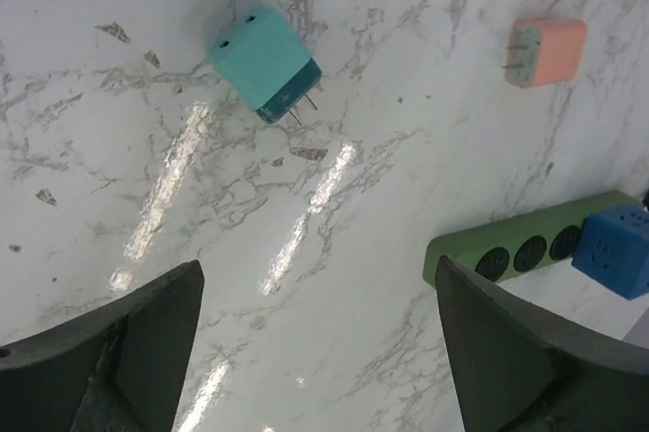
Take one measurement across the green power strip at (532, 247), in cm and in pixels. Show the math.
Actual size ≈ 5.1 cm
Opposite edges: (524, 215), (538, 268)
Size in the image = sqrt((538 - 524)^2 + (268 - 215)^2) = 55 px
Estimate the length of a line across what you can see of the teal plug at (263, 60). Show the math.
Actual size ≈ 4.8 cm
Opposite edges: (235, 26), (297, 100)
Size in the image = sqrt((297 - 235)^2 + (100 - 26)^2) = 97 px
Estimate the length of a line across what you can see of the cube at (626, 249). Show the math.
Actual size ≈ 7.8 cm
Opposite edges: (607, 287), (647, 212)
Size in the image = sqrt((647 - 607)^2 + (287 - 212)^2) = 85 px
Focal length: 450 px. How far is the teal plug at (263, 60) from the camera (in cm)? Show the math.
Distance from the camera = focal length * actual size / size in the image = 450 * 4.8 / 97 = 22.3 cm
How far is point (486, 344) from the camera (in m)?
0.10
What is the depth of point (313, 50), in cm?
25.5
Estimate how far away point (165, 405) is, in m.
0.12
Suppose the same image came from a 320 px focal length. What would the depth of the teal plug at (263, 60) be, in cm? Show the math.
Distance from the camera = focal length * actual size / size in the image = 320 * 4.8 / 97 = 15.8 cm
